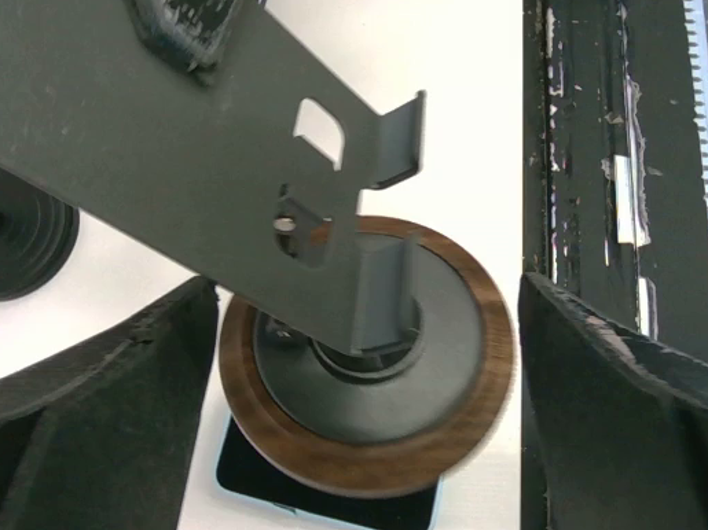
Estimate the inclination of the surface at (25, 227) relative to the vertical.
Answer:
85 degrees
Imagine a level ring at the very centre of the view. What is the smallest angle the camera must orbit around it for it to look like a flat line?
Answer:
76 degrees
